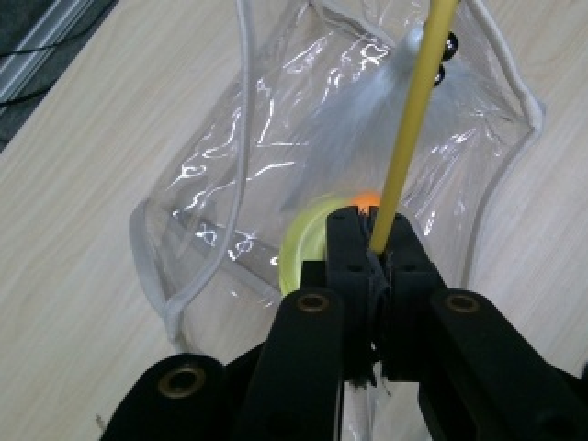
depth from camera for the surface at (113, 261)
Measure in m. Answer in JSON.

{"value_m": 0.365}

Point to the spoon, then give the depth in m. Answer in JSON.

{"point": null, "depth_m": null}

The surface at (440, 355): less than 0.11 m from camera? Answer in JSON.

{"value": true}

